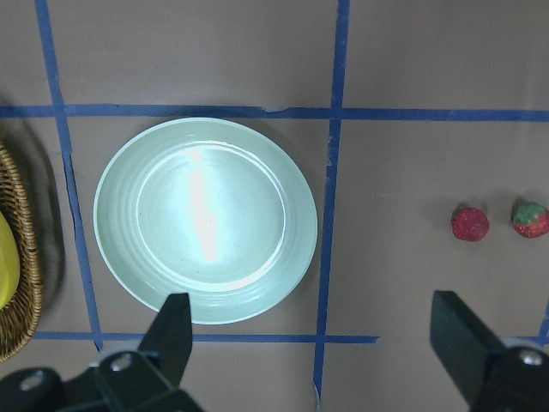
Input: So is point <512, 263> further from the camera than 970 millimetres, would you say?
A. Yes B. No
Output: B
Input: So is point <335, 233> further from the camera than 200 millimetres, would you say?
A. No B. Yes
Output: B
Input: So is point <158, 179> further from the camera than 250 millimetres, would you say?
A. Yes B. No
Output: A
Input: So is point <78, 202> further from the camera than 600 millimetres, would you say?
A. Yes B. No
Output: B
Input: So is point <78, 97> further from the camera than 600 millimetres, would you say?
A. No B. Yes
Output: A
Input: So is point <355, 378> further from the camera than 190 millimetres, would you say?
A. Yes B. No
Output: A
